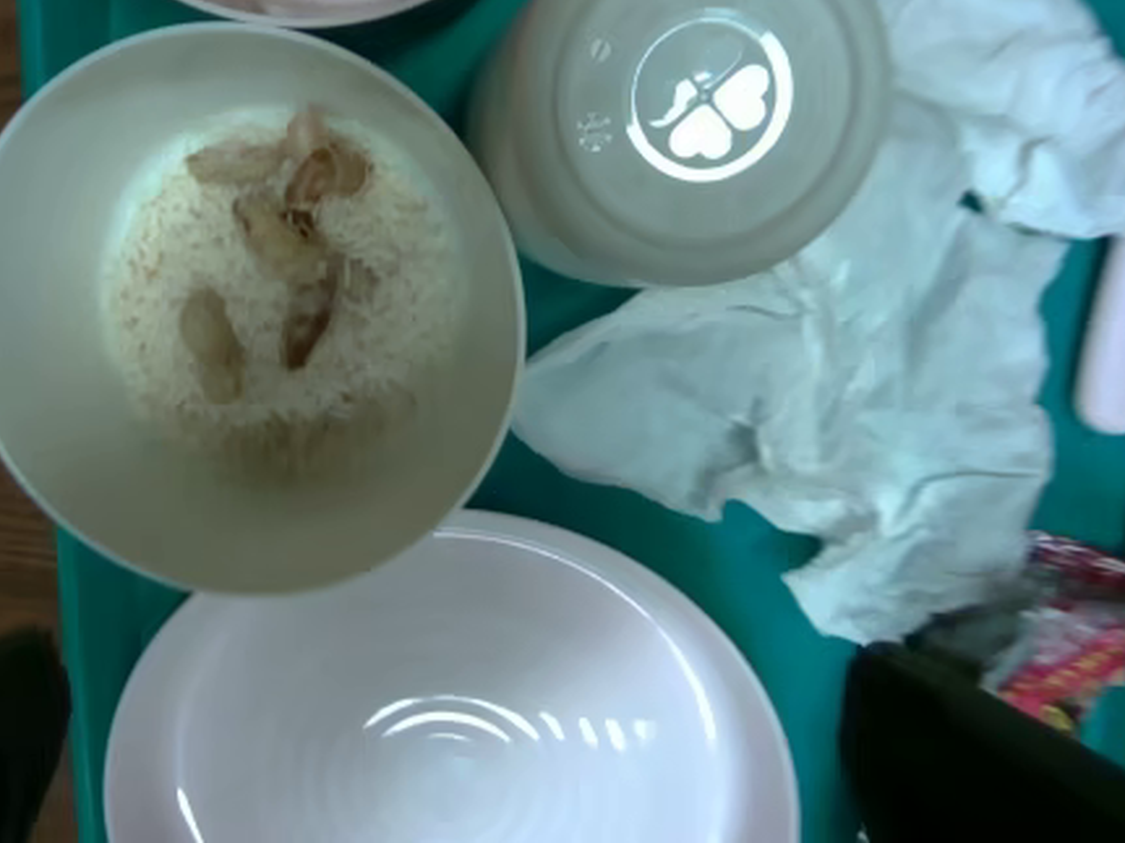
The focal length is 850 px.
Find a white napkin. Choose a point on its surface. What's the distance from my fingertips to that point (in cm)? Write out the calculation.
Where the fingertips would meet: at (448, 675), depth ≈ 9.5 cm
White napkin: at (810, 390), depth ≈ 19.7 cm
Forward = object depth − fingertip depth = 19.7 − 9.5 = 10.2 cm
Right of the fingertips ≈ 8.3 cm
Down from the fingertips ≈ -3.0 cm
Straight-line distance = √(forward² + right² + down²) = √(10.2² + 8.3² + (-3.0)²) = 13.5 cm
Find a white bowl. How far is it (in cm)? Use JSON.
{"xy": [212, 533], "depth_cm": 19.9}
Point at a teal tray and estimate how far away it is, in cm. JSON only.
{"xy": [84, 6], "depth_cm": 20.3}
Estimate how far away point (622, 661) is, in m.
0.23
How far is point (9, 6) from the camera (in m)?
0.21
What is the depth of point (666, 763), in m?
0.24
